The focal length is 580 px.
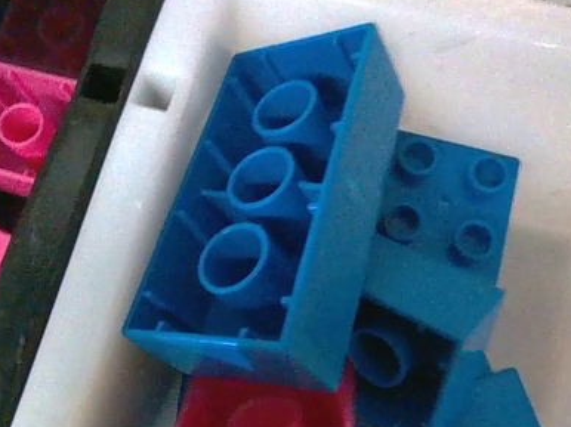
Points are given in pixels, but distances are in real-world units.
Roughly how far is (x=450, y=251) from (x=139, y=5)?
8.0 centimetres

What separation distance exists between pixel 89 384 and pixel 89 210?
1.11 inches

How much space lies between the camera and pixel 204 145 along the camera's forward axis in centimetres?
10.4

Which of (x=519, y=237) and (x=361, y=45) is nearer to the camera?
(x=361, y=45)

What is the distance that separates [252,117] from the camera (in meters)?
0.116

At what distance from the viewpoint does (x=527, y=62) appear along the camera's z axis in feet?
0.363

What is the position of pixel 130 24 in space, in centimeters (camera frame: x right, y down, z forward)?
(-2.8, -3.4, 10.7)

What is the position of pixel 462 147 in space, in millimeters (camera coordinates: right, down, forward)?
(40, -15, 135)

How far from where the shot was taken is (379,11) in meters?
0.108

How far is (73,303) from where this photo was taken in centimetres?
9.0

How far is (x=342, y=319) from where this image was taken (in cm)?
9.7

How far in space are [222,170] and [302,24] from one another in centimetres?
3.2

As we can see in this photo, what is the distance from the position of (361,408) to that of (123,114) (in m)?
0.071

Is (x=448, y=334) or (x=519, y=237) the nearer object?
(x=448, y=334)

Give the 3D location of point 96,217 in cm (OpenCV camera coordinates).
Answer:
(-3.1, 0.1, 9.5)

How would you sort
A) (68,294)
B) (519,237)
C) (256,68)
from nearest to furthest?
(68,294) < (256,68) < (519,237)

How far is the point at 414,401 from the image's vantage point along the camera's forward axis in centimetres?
11.0

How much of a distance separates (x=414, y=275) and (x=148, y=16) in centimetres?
6.8

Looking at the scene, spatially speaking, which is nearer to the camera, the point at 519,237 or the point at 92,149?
the point at 92,149

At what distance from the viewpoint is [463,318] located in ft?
0.344

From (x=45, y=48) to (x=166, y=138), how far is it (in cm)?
7.2

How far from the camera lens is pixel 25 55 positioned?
0.156 metres

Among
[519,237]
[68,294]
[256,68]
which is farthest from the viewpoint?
[519,237]
